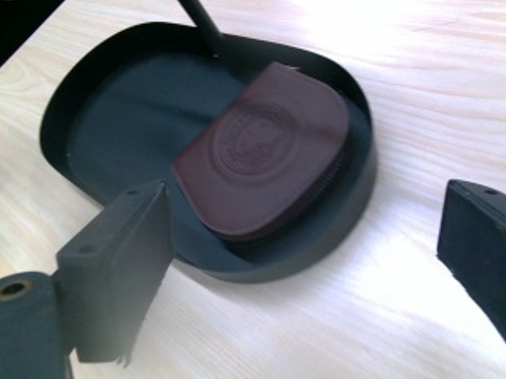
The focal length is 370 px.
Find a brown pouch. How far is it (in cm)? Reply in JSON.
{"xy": [253, 168], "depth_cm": 20.7}
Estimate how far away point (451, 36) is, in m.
0.240
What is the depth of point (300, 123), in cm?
20.8
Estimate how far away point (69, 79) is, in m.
0.333
